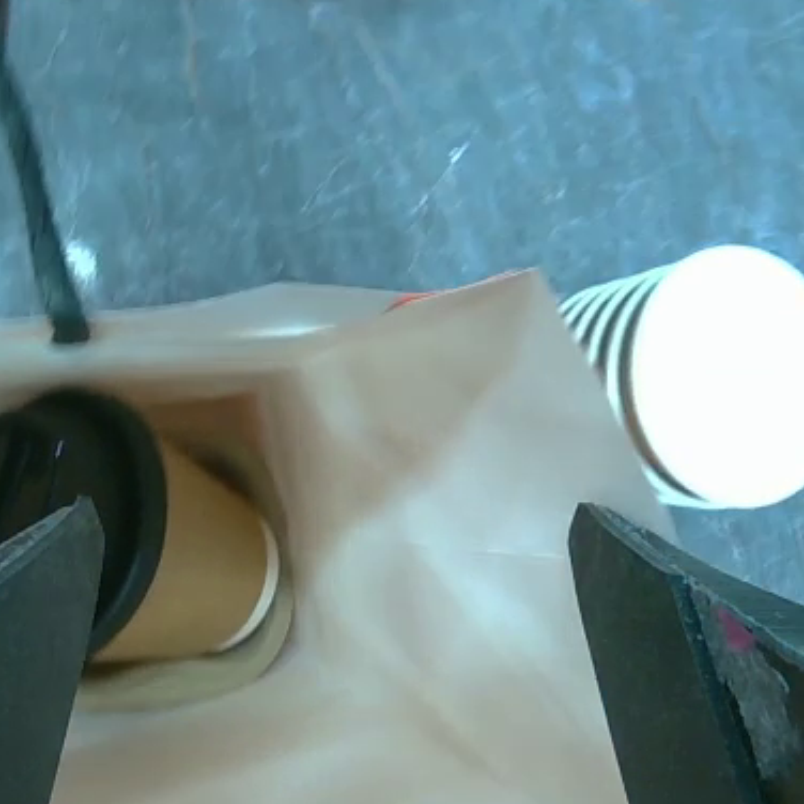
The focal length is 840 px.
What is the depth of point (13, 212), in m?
0.36
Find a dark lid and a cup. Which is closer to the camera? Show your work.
Dark lid: at (48, 454), depth ≈ 24.8 cm
Cup: at (715, 349), depth ≈ 27.8 cm
Compare the depths: 24.8 < 27.8
Answer: dark lid
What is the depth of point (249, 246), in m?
0.39
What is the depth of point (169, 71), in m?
0.39
